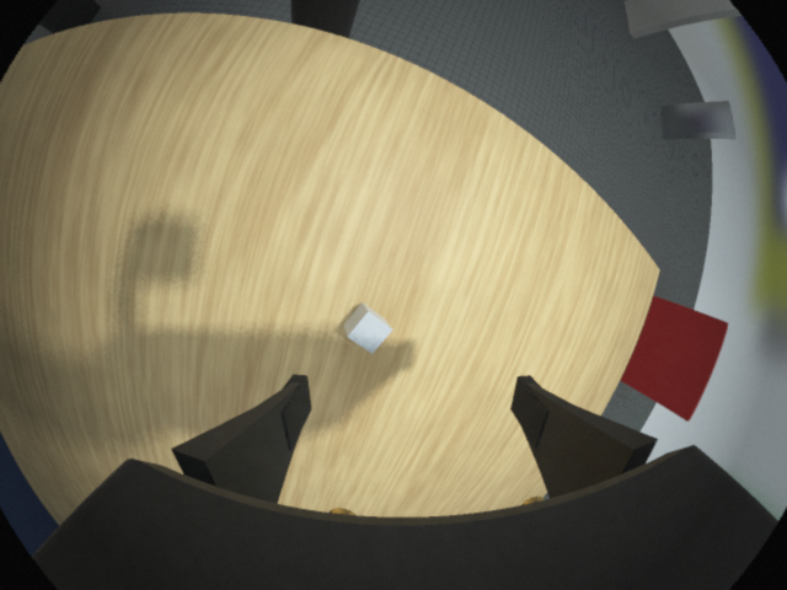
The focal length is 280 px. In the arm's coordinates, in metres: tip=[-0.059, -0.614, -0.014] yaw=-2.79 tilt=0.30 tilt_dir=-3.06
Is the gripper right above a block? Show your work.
Block: pixel (367, 328)
Where the gripper would land: (375, 333)
Offset right in the picture ≈ -0.009 m
Offset up in the picture ≈ 0.012 m
Picture right, in the arm's axes = (cos(yaw), sin(yaw)) = (cos(-2.79), sin(-2.79)) = (-0.939, -0.344)
Picture up, in the arm's axes = (-sin(yaw), cos(yaw)) = (0.344, -0.939)
Move = offset right · picture right + offset up · picture up = -0.009 · (-0.939, -0.344) + 0.012 · (0.344, -0.939) = (0.013, -0.008) m
Target = tip + move = (-0.059, -0.614) + (0.013, -0.008) = (-0.046, -0.622) m
Distance to move = √(0.013² + (-0.008)²) = 0.015 m
Lined up (within 0.02 m)? 0.015 < 0.02, so yes
